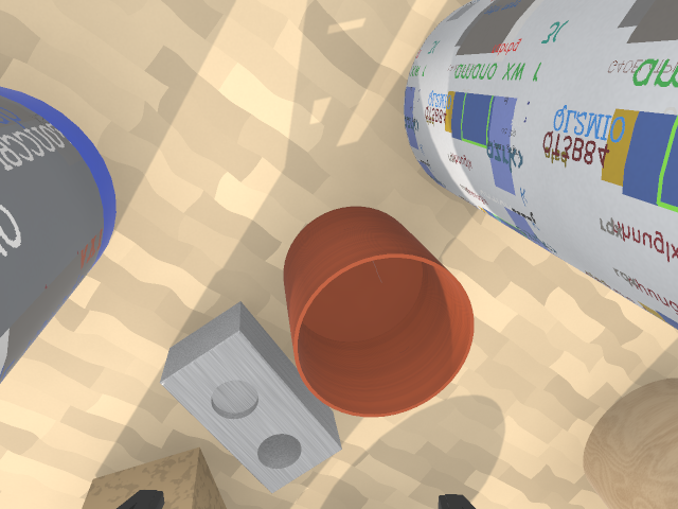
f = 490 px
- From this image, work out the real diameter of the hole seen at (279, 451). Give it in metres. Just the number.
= 0.016
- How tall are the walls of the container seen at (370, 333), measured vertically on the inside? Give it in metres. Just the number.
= 0.041
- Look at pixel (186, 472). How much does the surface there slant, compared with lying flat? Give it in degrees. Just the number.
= 90
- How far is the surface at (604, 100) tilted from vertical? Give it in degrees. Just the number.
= 0
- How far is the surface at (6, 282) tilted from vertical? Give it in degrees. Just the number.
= 0
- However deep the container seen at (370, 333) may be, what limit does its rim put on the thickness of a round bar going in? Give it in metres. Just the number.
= 0.050
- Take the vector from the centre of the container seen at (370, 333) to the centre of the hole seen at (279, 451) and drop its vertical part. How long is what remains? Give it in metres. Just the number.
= 0.067
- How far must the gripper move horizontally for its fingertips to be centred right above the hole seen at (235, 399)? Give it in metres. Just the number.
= 0.021
